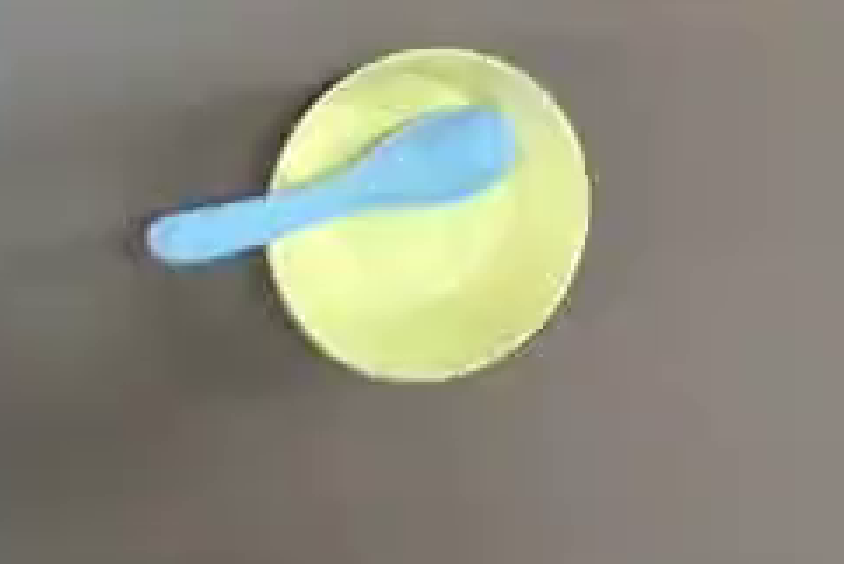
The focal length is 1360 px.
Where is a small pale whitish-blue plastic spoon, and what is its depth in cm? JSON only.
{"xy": [453, 152], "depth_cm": 50.0}
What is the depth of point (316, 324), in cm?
47.9
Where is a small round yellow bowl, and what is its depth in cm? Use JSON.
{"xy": [407, 292], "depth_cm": 52.2}
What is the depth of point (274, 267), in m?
0.470
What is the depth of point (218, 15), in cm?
48.1
